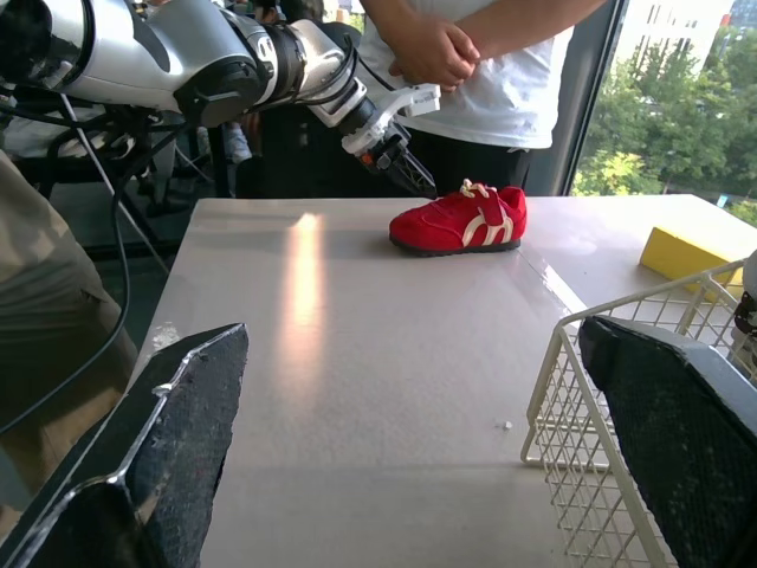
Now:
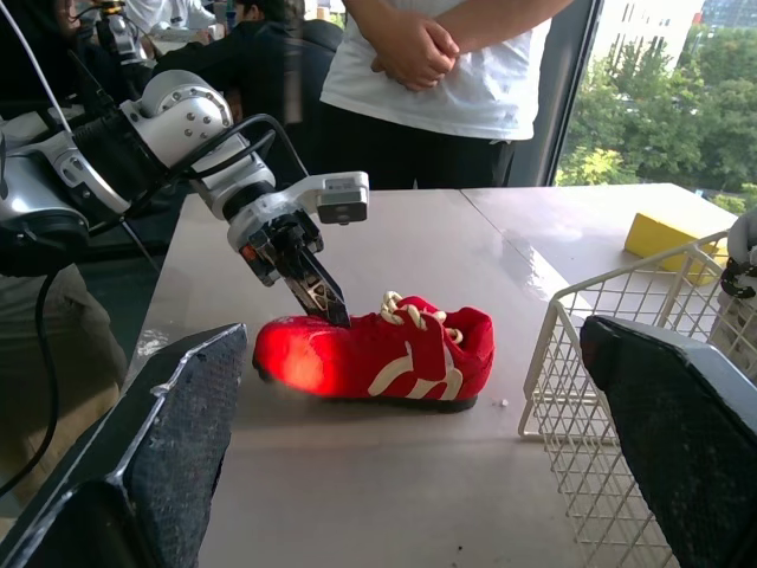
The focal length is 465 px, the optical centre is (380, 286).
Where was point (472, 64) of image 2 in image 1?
[492, 70]
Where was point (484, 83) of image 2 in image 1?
[503, 90]
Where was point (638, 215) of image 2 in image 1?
[655, 230]
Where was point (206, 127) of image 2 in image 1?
moved
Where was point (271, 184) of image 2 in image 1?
moved
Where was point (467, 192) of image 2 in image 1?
hidden
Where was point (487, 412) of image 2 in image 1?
[490, 435]
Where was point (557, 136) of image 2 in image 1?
[576, 141]
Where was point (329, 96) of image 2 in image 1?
hidden
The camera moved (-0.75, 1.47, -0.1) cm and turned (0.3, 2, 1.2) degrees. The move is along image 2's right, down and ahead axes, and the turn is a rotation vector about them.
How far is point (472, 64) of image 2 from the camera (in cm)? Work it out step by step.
Same point in image 1: (492, 70)
Lens distortion: small
Without the rotation = (492, 70) rotated by (-0.3, -2, -1.2) degrees = (470, 72)
Parallax in y = 72 − 64 = 8 px, too small to triangulate
Estimated depth ≈ 70.2 cm
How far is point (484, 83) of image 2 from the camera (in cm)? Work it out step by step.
Same point in image 1: (503, 90)
Lens distortion: small
Without the rotation = (503, 90) rotated by (-0.3, -2, -1.2) degrees = (481, 92)
Parallax in y = 92 − 83 = 9 px, too small to triangulate
Estimated depth ≈ 71.6 cm
